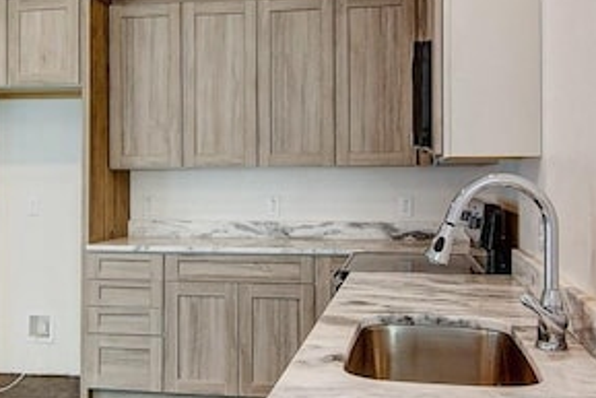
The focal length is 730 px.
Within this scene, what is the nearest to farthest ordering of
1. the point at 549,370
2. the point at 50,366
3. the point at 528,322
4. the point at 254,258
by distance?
the point at 549,370, the point at 528,322, the point at 254,258, the point at 50,366

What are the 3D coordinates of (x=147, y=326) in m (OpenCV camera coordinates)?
(-0.83, 0.70, 4.04)

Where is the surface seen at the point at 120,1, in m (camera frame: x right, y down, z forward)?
(-1.04, -1.16, 4.23)

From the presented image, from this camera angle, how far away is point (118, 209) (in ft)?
14.5

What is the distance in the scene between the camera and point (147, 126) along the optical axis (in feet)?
13.9

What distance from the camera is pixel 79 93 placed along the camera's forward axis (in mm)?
4496

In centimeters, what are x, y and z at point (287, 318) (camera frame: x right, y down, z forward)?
(-6, 63, 393)

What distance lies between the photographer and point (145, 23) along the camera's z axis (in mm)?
4218

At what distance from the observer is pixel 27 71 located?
13.3 feet

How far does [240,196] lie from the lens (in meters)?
4.51

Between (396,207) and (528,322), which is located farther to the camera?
(396,207)

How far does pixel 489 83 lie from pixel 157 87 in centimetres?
250

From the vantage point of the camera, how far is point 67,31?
4.00 metres

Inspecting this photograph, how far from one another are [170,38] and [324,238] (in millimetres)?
1481

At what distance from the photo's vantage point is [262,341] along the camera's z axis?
396cm

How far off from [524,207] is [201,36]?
7.44 ft

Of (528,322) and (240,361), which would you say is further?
(240,361)

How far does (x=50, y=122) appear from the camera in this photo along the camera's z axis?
15.0 feet

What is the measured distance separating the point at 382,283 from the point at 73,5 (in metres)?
2.59

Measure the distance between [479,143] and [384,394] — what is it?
1151 millimetres

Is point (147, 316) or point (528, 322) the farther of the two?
point (147, 316)

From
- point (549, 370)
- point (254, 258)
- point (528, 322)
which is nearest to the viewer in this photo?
point (549, 370)

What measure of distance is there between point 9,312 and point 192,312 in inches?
56.6
